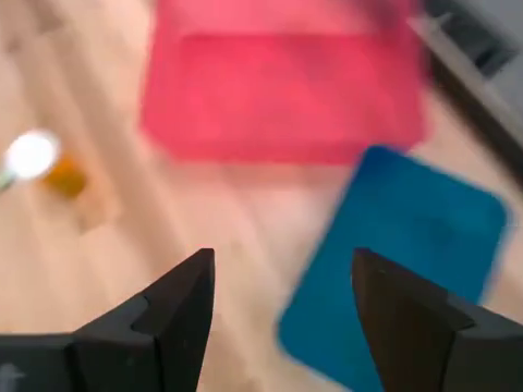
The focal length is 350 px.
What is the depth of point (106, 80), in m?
0.406
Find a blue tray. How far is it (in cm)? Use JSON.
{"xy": [428, 221], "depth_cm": 30.5}
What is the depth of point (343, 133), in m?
0.375
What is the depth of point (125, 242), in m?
0.345
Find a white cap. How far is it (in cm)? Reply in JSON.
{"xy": [34, 148], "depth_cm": 30.1}
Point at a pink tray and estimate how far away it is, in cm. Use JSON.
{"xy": [286, 77], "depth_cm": 40.0}
